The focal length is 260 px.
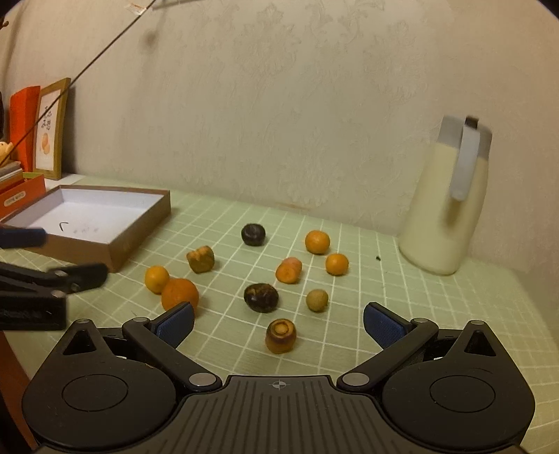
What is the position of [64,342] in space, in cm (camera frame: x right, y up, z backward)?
(-7.2, -3.4, -6.0)

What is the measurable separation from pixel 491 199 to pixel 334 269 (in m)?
0.428

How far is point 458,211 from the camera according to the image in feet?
1.131

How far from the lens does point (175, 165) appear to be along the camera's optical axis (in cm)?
60.6

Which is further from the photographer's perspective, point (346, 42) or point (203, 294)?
point (346, 42)

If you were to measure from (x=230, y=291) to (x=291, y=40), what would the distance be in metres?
0.488

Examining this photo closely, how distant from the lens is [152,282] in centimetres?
28.5

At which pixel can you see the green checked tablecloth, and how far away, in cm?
(384,279), 38.2 cm

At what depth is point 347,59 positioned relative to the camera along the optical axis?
408 mm

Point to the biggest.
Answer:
(180,295)

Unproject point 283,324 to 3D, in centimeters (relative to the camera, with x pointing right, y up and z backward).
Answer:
(0.4, -8.2, -24.7)

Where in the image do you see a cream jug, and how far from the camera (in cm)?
[444,217], 36.1 cm

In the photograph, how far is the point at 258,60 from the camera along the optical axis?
0.450 metres

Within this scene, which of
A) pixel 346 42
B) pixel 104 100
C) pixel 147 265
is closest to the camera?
pixel 147 265

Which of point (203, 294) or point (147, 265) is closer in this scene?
point (203, 294)

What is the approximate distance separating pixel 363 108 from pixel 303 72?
0.462 feet

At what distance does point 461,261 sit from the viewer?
398 millimetres

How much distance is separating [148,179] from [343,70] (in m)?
0.558

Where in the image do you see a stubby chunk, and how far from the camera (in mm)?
[281, 336], 237 mm

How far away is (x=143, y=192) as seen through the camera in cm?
47.6

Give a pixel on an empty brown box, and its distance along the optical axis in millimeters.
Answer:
[139, 230], 372 millimeters

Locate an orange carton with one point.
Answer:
(21, 188)

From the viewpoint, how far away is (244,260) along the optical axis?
1.261 ft
